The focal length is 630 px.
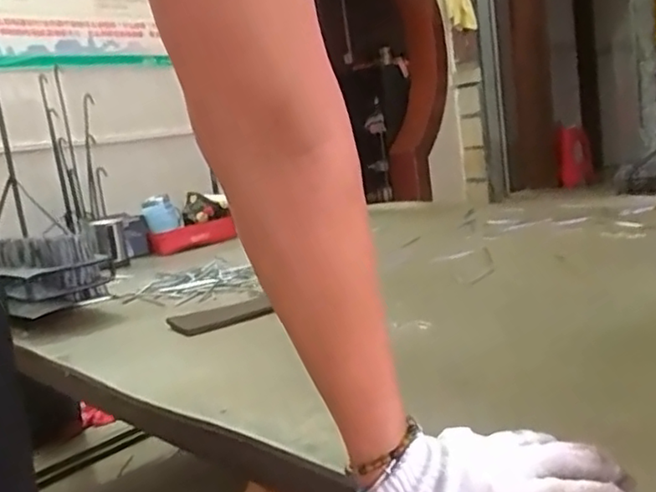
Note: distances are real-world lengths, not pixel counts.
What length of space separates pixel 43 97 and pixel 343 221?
2661 mm

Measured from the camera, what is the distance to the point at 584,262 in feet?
3.427

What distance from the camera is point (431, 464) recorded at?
40.3cm

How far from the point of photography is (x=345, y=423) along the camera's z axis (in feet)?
1.323

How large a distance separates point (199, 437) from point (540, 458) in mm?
355

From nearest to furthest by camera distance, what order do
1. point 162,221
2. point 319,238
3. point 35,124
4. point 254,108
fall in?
point 254,108, point 319,238, point 162,221, point 35,124

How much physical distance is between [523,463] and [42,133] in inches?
105.85

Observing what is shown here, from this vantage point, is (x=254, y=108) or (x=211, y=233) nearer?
(x=254, y=108)

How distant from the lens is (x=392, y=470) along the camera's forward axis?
398 mm

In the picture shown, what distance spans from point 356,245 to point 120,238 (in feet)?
4.677

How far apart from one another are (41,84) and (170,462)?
1.770 meters

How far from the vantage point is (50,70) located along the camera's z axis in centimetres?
256.6

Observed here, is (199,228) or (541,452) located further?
(199,228)

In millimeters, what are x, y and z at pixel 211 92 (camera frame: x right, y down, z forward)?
(-55, -73, 299)

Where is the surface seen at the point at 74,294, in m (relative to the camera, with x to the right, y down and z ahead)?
(-0.432, 0.083, 1.082)

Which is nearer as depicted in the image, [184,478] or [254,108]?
[254,108]

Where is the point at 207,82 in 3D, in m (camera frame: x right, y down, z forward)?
(-0.057, -0.077, 0.297)

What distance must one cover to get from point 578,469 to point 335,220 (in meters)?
0.229

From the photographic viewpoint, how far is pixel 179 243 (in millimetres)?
1758

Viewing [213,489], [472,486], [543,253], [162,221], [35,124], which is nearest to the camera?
[472,486]

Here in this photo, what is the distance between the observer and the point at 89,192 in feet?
8.526

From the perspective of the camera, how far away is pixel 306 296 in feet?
1.182

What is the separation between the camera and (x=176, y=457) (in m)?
1.596
